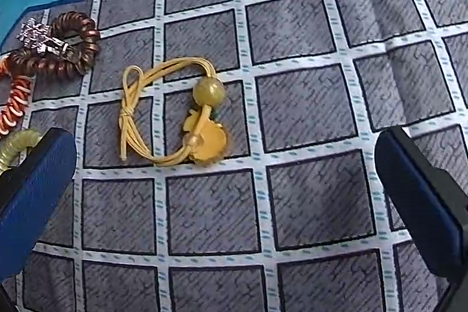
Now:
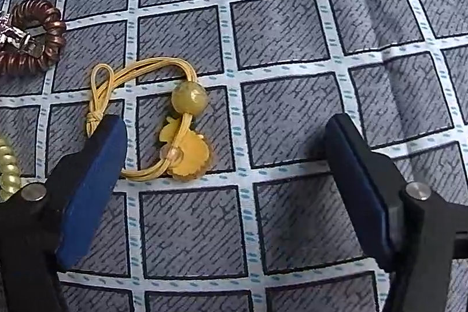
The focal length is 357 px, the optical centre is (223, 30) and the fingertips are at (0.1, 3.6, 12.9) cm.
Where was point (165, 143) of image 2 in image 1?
[187, 132]
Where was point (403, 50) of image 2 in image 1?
[405, 40]
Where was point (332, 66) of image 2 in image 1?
[338, 58]
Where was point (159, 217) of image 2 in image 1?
[183, 199]
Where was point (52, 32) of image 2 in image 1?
[88, 40]
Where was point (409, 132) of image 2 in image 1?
[411, 117]
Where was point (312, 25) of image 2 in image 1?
[319, 21]
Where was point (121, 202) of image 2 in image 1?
[149, 187]
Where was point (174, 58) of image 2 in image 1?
[196, 58]
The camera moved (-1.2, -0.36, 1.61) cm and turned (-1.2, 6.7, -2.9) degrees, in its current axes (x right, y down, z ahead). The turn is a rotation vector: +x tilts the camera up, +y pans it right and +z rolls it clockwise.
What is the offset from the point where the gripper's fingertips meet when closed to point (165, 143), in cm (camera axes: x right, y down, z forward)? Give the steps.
Same point in image 1: (187, 132)
Lens distortion: too large to triangulate
Estimated depth: about 13.1 cm
Right of the camera: about -2.2 cm
Down from the camera: about 4.4 cm
From the fingertips = (right, down, depth) - fingertips = (-2.2, 4.4, 13.1) - (0.1, 3.6, 12.9) = (-2.3, 0.8, 0.2) cm
If I closed now, would that point be between the fingertips? maybe
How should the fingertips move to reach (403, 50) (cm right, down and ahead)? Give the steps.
Same point in image 1: (405, 40)
Lens distortion: large, but it mostly cancels out here
Corrected for the turn = (405, 40) rotated by (1.2, -6.7, 2.9) degrees = (355, 40)
Shift in x = 355 - 403 = -48 px
Pixels from centre = 355 - 223 = 132 px
Depth = (focal length * move right - pixels from centre * move ahead) / shift = (357 * (-1.2) - 132 * 1.61) / (-48) = (-428.4 - 212.52) / (-48) = -640.92 / (-48) = 13.4 cm
Right of the camera: about 7.4 cm
Down from the camera: about 0.8 cm
From the fingertips = (right, down, depth) - fingertips = (7.4, 0.8, 13.4) - (0.1, 3.6, 12.9) = (7.3, -2.8, 0.5) cm
If I closed now, would that point be between the fingertips? no
